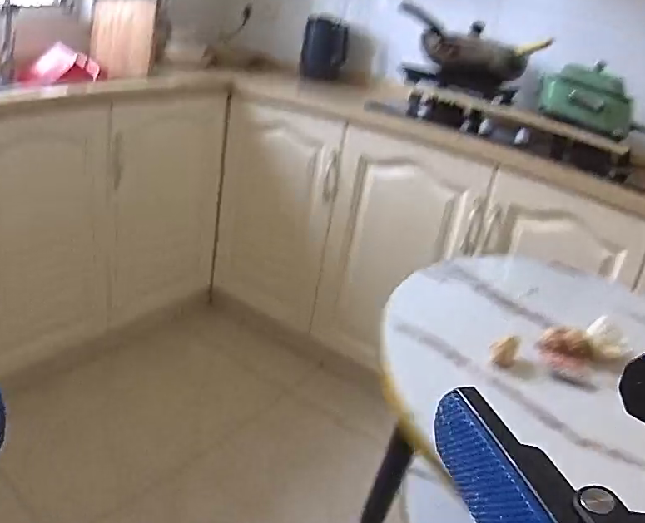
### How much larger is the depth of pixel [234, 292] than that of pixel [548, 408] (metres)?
~1.37 m

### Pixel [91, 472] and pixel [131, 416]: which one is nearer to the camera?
Pixel [91, 472]

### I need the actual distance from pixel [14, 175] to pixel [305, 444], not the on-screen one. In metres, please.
~0.97 m

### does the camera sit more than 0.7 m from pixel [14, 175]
Yes

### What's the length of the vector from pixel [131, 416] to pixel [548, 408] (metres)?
~1.12 m

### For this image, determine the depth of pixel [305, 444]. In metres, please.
~1.34 m

